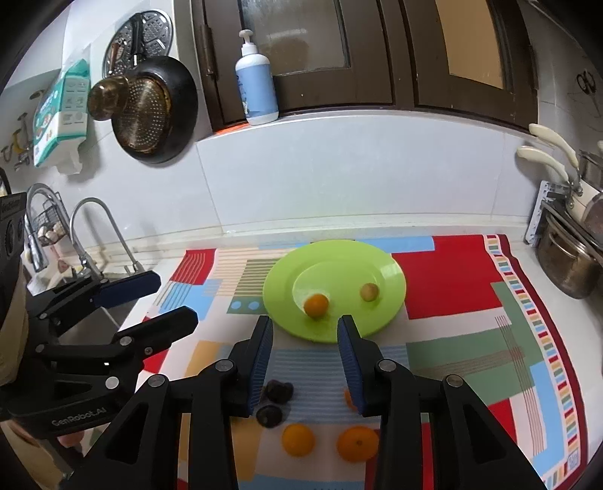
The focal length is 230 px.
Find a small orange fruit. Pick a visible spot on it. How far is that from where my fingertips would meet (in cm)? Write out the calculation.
Where the fingertips would meet: at (307, 323), depth ~ 12.9 cm
Small orange fruit: at (317, 305), depth ~ 30.9 cm
Ahead = object depth - fingertip depth = 30.9 - 12.9 = 18.0 cm
Right of the fingertips ~ 1.5 cm
Down from the fingertips ~ 2.6 cm
Straight-line distance = sqrt(ahead**2 + right**2 + down**2) = sqrt(18.0**2 + 1.5**2 + 2.6**2) = 18.2 cm
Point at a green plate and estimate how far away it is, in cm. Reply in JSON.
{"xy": [334, 269], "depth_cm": 39.0}
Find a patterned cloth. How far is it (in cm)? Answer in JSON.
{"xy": [472, 317], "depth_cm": 26.9}
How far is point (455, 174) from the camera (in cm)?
34.0
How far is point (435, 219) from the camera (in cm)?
39.9
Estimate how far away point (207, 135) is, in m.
0.372
